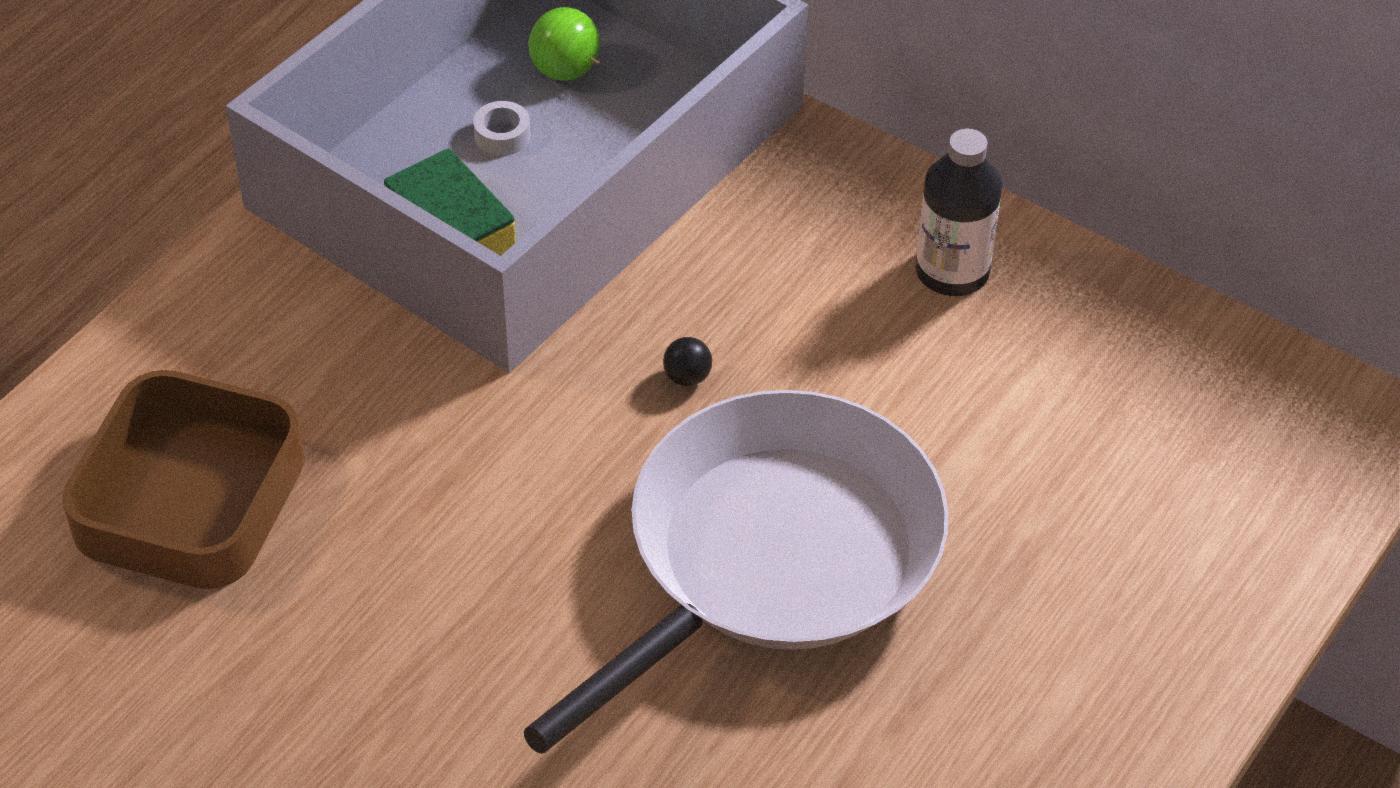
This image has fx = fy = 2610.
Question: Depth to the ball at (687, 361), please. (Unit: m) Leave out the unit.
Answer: 2.08

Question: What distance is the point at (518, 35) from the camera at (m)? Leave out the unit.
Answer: 2.38

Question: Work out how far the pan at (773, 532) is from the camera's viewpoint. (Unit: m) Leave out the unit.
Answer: 2.01

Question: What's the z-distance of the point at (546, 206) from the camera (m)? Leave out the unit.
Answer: 2.24

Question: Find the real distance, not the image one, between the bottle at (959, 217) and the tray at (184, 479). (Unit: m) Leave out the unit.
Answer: 0.65

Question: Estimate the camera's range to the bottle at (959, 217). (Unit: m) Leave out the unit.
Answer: 2.11

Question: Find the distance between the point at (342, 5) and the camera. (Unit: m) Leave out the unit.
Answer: 3.66

